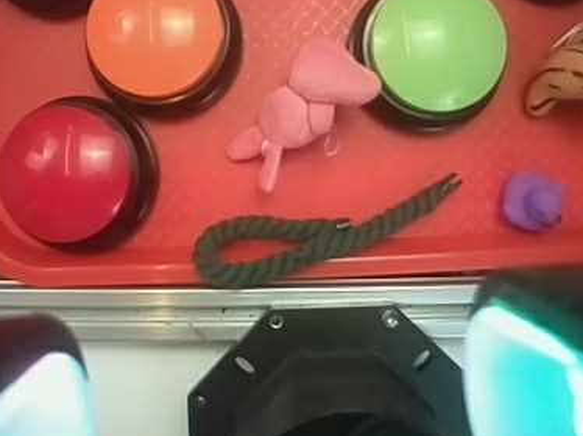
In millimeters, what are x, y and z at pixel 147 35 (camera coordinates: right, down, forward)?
(-75, -94, 256)

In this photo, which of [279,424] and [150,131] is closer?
[279,424]

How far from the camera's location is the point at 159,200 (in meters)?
0.295

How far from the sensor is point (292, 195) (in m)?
0.295

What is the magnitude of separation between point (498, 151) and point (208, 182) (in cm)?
16.9

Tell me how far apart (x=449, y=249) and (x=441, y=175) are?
1.68 inches

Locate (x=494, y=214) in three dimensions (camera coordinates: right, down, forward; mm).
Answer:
(118, -2, 298)

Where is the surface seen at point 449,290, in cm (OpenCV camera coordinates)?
(8.9, 4.1, 29.3)

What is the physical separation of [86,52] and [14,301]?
15.1 cm

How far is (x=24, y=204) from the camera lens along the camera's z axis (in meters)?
0.266

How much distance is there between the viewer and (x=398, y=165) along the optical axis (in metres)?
0.295

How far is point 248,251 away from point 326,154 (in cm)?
7.0

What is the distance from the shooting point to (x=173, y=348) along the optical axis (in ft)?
0.978

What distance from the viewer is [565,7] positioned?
0.952ft

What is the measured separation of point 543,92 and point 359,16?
109 mm

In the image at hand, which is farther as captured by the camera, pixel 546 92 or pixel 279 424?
pixel 546 92

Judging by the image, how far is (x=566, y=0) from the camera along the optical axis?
0.940ft

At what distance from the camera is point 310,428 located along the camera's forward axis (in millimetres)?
211

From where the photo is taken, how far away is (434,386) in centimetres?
27.6

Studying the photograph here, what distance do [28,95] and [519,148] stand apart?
0.951 ft
